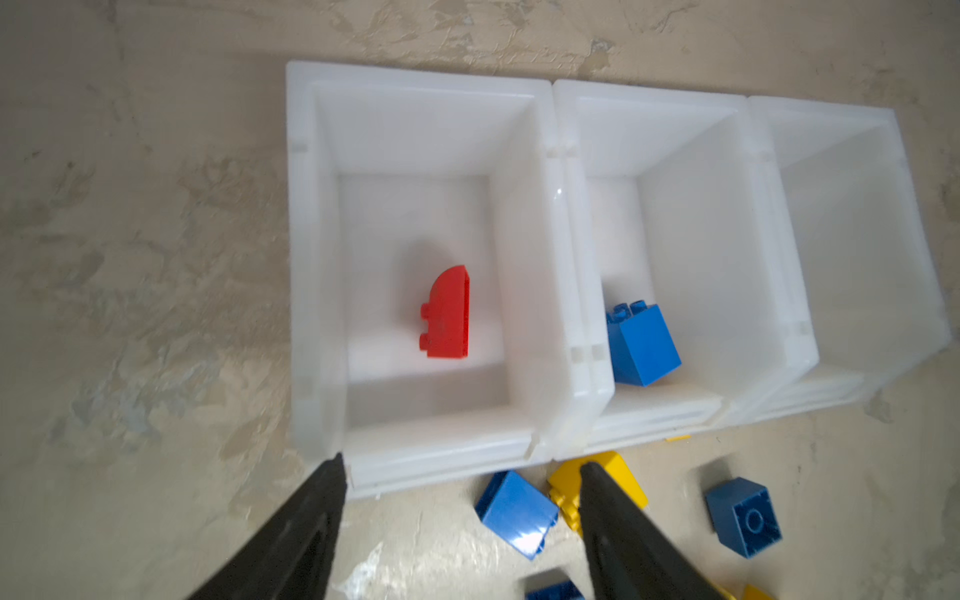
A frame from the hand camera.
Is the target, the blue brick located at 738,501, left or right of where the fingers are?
right
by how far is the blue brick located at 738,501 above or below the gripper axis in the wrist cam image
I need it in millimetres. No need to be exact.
down: 126
